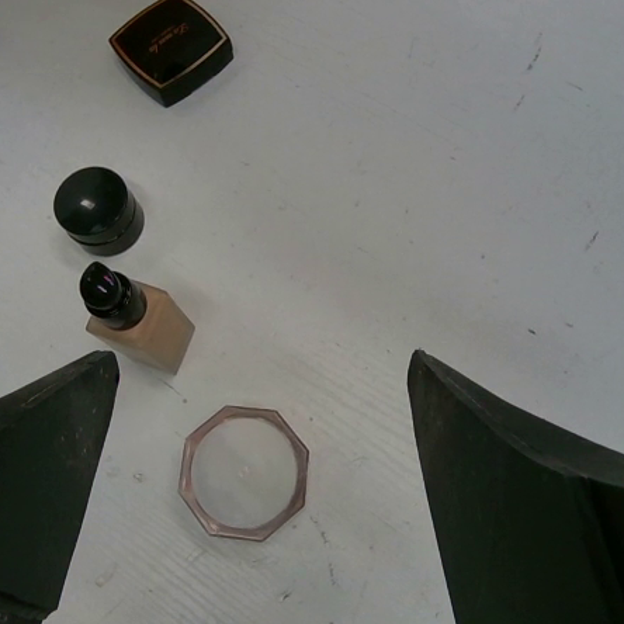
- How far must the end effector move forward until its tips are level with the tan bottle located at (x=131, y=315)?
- ~7.3 cm
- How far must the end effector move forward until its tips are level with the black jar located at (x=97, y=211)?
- ~16.2 cm
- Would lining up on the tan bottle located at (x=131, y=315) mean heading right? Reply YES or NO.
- NO
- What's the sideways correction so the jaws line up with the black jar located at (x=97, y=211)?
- Left: 10.3 cm
